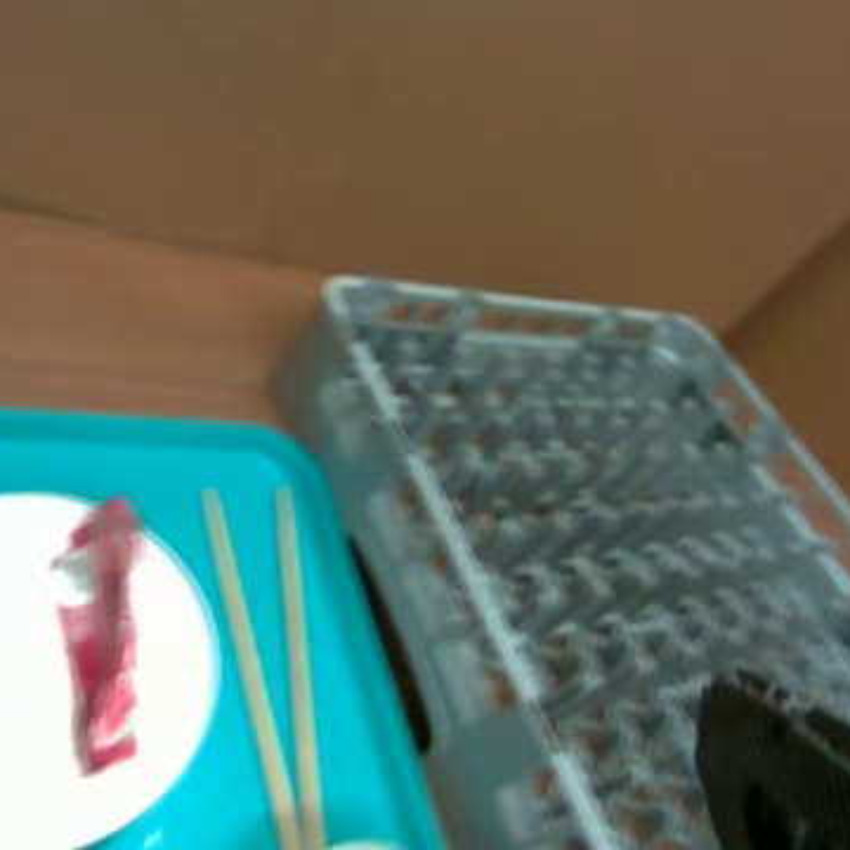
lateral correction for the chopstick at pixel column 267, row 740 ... left
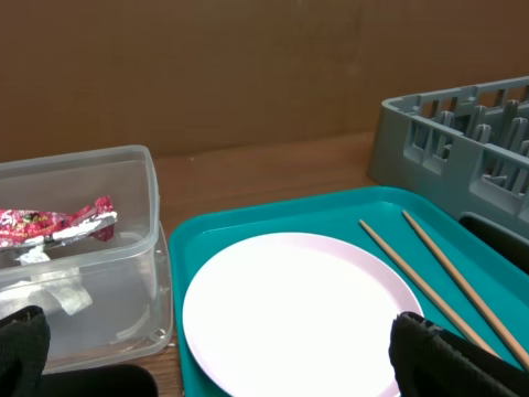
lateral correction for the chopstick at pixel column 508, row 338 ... right
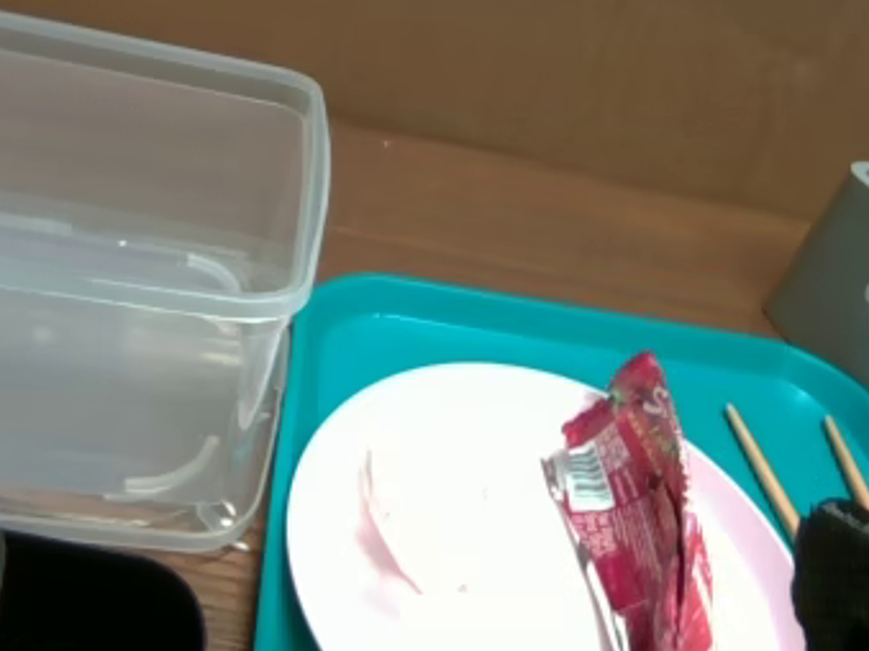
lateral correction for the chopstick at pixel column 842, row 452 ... right
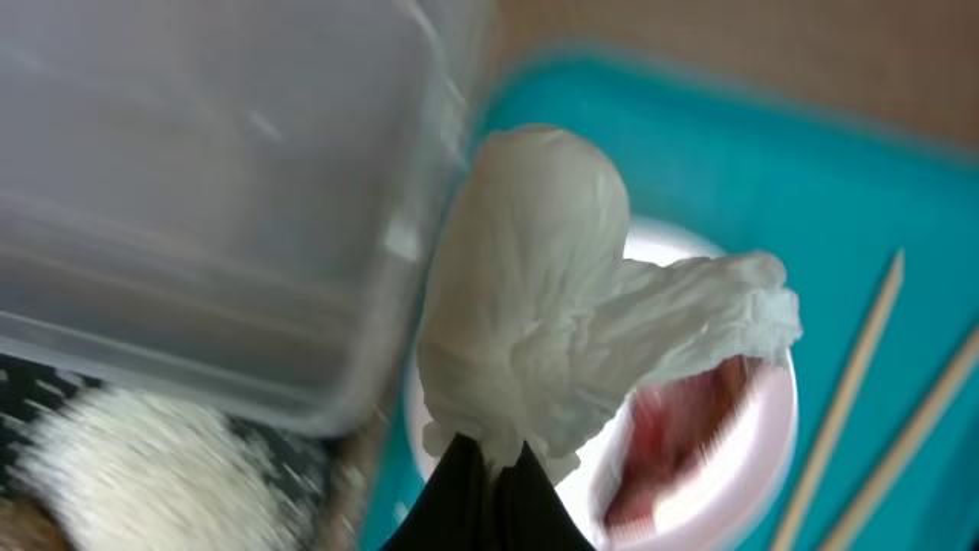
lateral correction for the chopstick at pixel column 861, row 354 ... right
